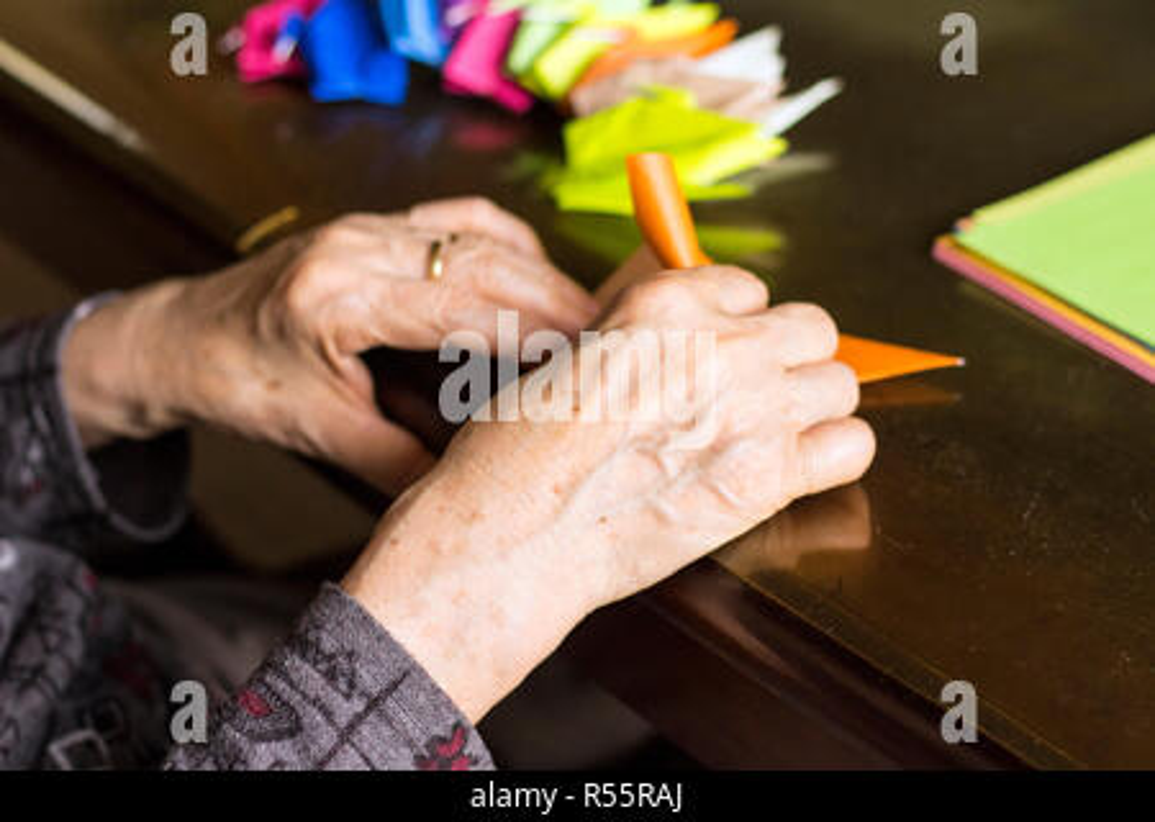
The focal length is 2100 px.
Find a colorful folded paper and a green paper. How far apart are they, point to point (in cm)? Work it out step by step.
Colorful folded paper: at (689, 253), depth ≈ 61.0 cm
Green paper: at (666, 134), depth ≈ 68.8 cm
Gap in the image plane ≈ 4.5 cm
Depth gap = 68.8 - 61.0 = 7.8 cm
Straight-line distance = √(gap in the image plane² + depth gap²) = √(4.5² + 7.8²) = 9.0 cm
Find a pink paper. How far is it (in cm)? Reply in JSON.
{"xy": [486, 62], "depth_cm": 74.2}
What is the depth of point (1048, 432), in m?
0.584
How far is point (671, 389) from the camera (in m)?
0.558
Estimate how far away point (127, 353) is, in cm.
68.5
